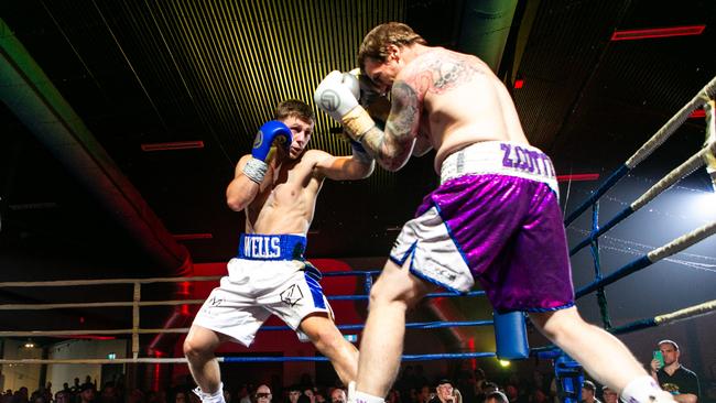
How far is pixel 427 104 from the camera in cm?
140

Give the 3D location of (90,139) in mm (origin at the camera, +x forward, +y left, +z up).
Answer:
(5926, 2881, 671)

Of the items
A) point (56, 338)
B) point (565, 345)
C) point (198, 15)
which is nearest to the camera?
point (565, 345)

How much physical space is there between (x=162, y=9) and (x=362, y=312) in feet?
20.4

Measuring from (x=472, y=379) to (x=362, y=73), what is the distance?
18.8ft

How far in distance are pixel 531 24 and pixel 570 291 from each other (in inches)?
143

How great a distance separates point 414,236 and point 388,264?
0.32 feet

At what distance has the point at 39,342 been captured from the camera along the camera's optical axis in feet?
45.1

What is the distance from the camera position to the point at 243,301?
2.16 metres

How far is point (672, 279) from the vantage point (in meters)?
9.05

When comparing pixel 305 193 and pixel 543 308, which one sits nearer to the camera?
pixel 543 308

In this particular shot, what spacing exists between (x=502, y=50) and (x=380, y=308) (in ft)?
11.4

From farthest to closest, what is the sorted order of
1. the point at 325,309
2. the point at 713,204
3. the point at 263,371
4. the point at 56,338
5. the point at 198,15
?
the point at 56,338
the point at 263,371
the point at 713,204
the point at 198,15
the point at 325,309

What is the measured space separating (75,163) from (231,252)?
4.02 metres

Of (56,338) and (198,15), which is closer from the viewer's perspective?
(198,15)

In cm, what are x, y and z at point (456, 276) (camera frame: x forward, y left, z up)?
(125, -22, -17)

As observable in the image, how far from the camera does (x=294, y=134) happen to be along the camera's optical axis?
237cm

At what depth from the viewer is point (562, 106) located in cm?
593

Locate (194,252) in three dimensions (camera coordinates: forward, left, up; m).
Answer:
(9.76, 2.90, -0.91)

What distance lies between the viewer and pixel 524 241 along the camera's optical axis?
1.28 meters

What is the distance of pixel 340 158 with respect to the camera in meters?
2.26

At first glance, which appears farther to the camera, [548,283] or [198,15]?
[198,15]

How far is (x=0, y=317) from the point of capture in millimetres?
8859
